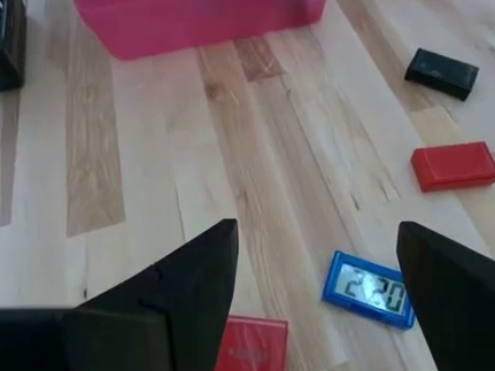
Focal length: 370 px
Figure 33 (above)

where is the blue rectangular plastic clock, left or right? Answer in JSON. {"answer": "right"}
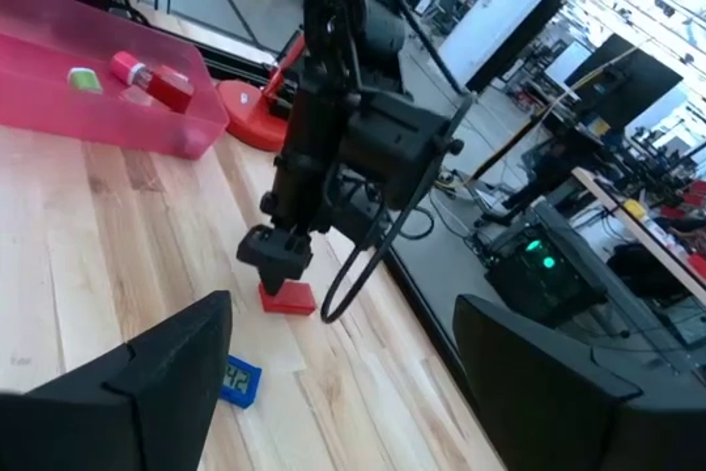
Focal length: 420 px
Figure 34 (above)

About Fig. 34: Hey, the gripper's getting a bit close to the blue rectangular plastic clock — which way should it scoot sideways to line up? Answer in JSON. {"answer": "left"}
